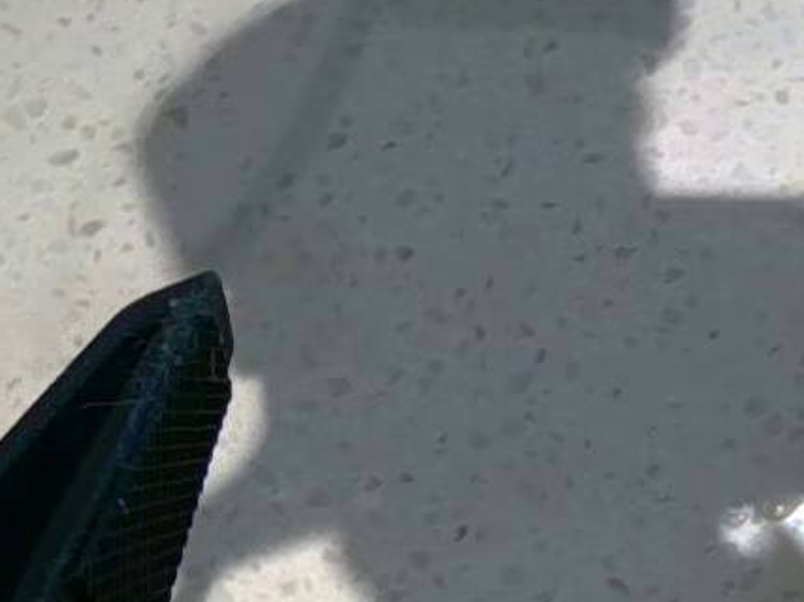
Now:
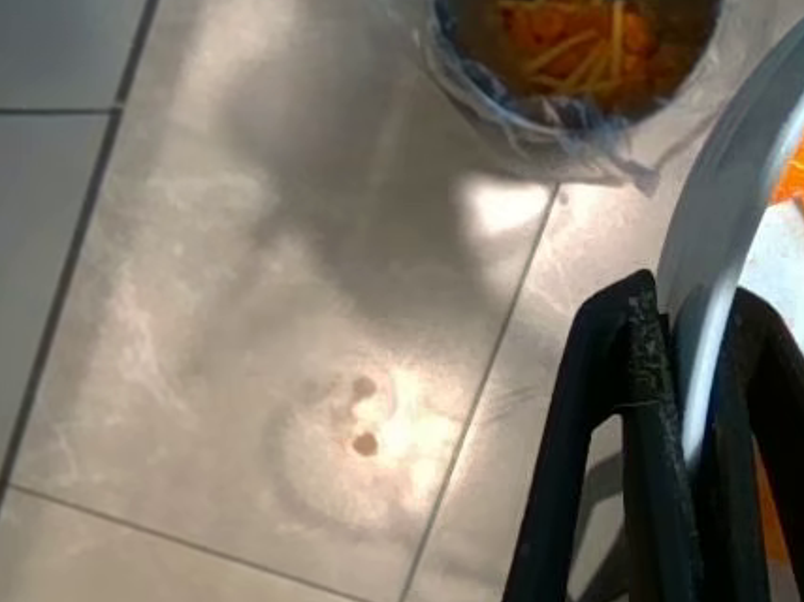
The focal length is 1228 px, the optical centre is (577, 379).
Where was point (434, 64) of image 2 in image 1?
out of view
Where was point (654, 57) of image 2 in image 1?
out of view
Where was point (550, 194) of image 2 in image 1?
out of view
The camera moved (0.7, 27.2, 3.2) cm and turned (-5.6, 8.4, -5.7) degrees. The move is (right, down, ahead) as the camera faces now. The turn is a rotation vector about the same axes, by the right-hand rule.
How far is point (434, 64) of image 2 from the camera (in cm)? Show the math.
Same point in image 1: out of view, so can't triangulate
Depth by eye ≈ 77.6 cm
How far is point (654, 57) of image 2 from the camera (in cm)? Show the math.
Same point in image 1: out of view, so can't triangulate
Depth by eye ≈ 95.6 cm
